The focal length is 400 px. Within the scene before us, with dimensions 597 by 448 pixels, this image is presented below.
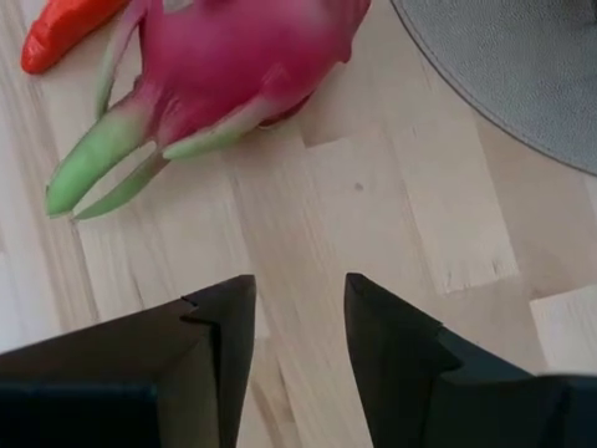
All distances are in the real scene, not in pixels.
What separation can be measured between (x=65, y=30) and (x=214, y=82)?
12.5cm

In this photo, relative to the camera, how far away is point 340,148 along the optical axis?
22.9 cm

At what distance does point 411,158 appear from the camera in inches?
9.07

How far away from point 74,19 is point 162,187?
0.342 ft

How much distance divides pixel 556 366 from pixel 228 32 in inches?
9.18

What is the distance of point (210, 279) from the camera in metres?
0.224

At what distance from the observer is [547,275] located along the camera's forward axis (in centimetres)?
22.9

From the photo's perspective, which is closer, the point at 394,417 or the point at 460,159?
the point at 394,417

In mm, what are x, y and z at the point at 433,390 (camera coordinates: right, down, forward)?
(22, 27, 67)

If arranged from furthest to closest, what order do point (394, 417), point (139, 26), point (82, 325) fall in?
1. point (82, 325)
2. point (139, 26)
3. point (394, 417)

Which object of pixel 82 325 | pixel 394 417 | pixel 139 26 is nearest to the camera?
pixel 394 417

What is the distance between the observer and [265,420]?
0.220 m

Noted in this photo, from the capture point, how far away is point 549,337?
22.7cm

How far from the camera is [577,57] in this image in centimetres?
23.3

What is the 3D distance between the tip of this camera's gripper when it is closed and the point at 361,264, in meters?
0.122

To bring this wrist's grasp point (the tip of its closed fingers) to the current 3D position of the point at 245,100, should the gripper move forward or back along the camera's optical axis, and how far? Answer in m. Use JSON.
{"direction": "forward", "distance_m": 0.049}

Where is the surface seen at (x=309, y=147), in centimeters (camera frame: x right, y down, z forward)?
(0.5, -4.3, 22.9)

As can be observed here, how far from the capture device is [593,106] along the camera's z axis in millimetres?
233

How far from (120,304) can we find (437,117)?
0.206 meters

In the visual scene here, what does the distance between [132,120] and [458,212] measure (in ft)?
0.569

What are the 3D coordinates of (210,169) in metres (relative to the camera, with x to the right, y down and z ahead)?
(-0.050, -0.031, 0.227)

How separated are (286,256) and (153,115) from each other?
10.4 centimetres

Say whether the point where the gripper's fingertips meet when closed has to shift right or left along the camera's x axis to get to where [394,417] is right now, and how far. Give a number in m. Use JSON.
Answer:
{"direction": "right", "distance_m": 0.018}

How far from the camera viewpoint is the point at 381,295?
97mm

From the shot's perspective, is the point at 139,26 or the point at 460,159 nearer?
the point at 139,26

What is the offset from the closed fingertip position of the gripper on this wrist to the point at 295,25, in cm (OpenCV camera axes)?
(-0.2, -9.2, 3.9)

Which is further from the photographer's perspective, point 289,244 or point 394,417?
point 289,244
